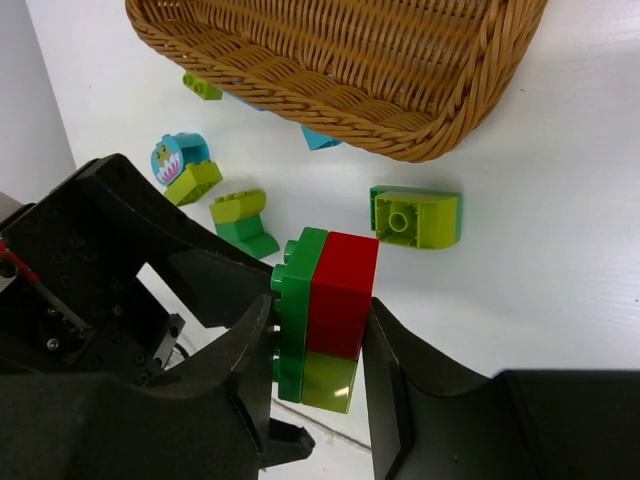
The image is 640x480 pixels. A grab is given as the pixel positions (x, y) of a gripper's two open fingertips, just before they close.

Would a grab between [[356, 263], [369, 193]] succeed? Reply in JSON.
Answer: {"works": false, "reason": "slips"}

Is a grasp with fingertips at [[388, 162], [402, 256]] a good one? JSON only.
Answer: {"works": true}

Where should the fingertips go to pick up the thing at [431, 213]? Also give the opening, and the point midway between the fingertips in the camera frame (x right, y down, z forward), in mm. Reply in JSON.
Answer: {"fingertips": [[412, 249], [415, 172]], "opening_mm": 55, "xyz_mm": [58, -22, 267]}

